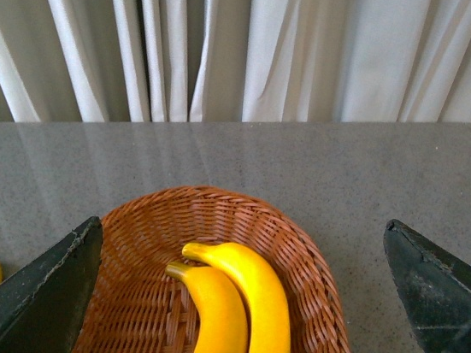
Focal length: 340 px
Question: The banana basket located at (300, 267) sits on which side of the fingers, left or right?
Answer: Looks like right.

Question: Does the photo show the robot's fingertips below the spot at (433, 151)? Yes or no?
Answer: Yes.

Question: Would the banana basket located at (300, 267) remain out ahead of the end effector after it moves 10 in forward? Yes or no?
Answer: no

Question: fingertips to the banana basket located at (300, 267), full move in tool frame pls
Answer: Move the gripper 2.7 in to the right, 7.1 in down and 5.6 in forward.

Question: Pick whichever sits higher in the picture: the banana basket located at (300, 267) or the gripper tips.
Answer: In the picture, the gripper tips appear higher than the banana basket located at (300, 267).

